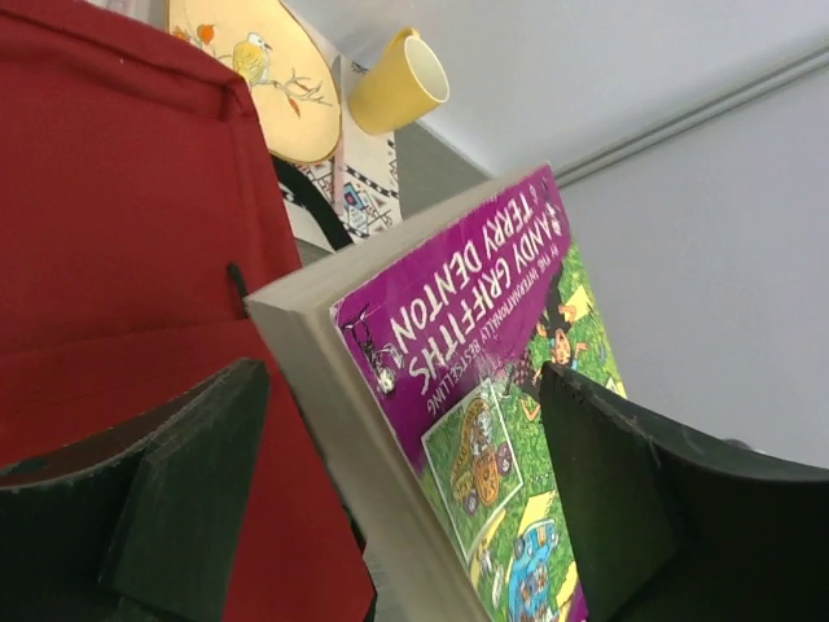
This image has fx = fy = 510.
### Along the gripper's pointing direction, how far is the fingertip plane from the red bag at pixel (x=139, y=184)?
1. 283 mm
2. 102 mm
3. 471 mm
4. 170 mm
4

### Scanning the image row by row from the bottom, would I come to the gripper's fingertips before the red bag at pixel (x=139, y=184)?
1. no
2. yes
2

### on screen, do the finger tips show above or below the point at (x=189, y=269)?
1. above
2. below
2

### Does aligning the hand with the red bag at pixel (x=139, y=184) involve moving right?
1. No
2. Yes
1

